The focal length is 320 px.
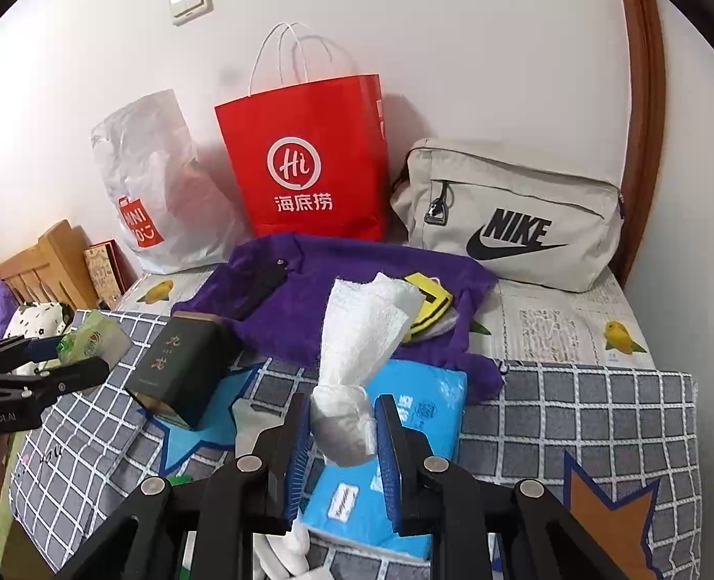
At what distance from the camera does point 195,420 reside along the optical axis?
0.936 feet

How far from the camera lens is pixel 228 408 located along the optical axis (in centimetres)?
30.5

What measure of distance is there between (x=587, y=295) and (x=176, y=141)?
26.17 inches

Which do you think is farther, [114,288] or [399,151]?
[114,288]

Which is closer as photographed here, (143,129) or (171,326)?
(171,326)

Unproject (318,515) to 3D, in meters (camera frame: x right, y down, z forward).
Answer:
(-0.024, 0.147, 0.170)

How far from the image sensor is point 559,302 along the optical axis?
38.0cm

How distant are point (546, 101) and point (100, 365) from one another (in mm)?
664

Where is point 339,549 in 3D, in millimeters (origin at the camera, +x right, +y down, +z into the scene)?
(-11, 200, 186)

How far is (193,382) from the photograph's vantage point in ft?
0.937

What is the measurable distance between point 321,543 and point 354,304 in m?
0.202

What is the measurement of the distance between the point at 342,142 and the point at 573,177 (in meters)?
0.326

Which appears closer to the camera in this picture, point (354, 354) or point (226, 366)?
point (354, 354)

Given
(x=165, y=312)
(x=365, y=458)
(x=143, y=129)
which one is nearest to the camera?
(x=365, y=458)

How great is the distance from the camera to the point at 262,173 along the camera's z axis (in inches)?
18.02

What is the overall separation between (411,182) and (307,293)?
219 mm

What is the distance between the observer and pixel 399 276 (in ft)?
1.448

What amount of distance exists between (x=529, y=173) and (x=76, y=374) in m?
0.515

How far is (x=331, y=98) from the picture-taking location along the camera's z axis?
0.366 metres

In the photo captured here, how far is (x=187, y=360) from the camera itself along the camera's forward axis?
287mm

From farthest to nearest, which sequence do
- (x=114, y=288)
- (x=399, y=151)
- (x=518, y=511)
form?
(x=114, y=288), (x=399, y=151), (x=518, y=511)

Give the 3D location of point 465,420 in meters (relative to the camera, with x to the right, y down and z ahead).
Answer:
(0.103, 0.119, 0.266)

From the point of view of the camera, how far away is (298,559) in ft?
0.522
